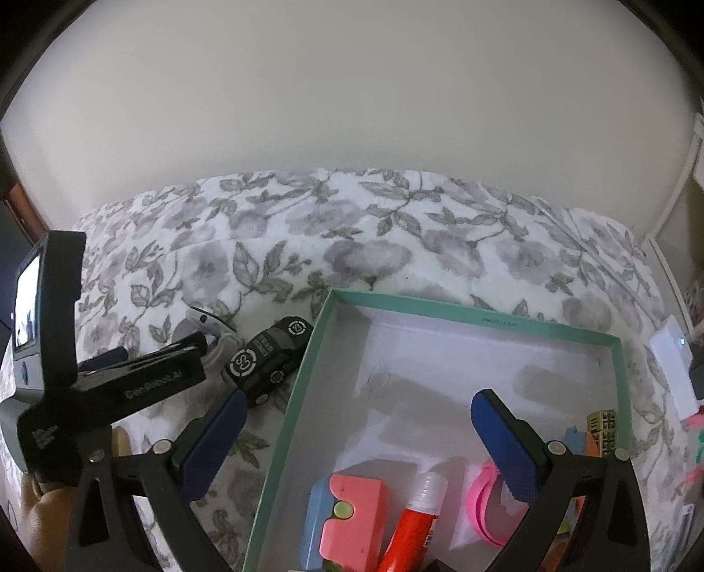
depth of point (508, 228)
0.242 metres
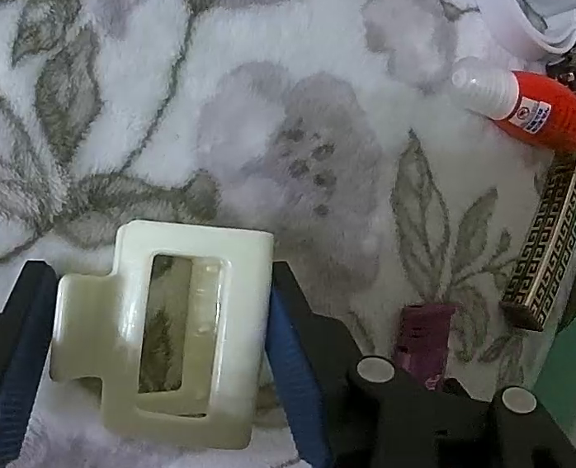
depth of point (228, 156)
0.139 metres
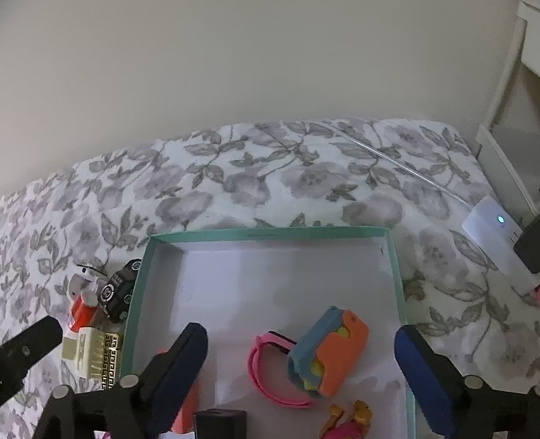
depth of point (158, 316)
0.231 metres
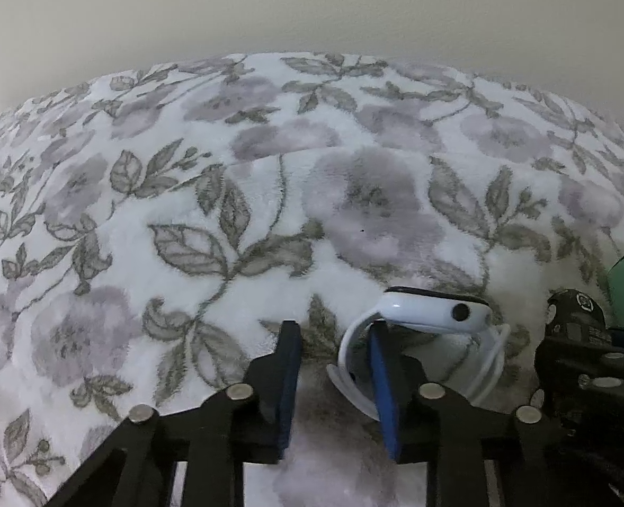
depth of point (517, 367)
0.114 metres
